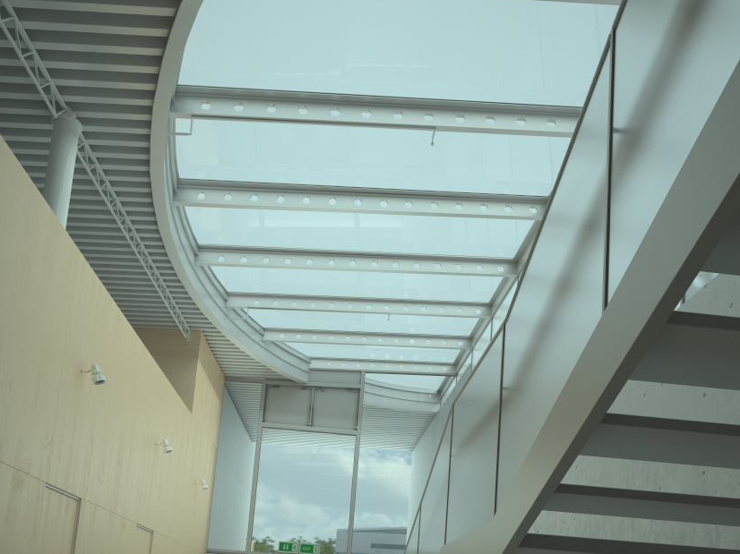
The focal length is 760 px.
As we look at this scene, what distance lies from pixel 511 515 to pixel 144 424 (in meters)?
7.13

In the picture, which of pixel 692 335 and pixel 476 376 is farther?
pixel 476 376

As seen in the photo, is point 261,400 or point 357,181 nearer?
point 357,181

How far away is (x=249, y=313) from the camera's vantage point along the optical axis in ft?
44.4

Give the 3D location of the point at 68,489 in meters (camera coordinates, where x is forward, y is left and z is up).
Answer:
(6.67, 2.72, -1.86)

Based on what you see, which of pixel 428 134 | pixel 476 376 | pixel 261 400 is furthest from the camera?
pixel 261 400

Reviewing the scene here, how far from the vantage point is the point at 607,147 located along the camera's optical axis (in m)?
2.62

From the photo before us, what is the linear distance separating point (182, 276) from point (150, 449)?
93.3 inches

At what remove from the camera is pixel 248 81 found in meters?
7.80

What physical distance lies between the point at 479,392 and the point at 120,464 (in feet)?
17.7

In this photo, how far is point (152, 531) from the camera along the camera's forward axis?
32.3ft

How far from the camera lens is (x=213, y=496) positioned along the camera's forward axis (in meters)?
14.6

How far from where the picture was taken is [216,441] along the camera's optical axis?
14.8 metres

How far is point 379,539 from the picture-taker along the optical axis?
1442 centimetres

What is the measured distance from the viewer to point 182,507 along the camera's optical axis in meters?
11.7

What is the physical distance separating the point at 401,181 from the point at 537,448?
6.76 metres

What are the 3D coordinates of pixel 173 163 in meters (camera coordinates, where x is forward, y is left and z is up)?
(8.90, 2.10, 1.14)

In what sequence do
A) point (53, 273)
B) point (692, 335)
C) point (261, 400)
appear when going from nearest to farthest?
1. point (692, 335)
2. point (53, 273)
3. point (261, 400)

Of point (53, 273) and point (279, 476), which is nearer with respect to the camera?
point (53, 273)

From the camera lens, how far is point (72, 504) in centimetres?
684

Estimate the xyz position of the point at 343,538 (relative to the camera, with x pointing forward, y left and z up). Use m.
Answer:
(14.39, 0.55, -5.04)

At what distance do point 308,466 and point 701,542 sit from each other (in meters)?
11.2

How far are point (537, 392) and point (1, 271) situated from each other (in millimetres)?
4046
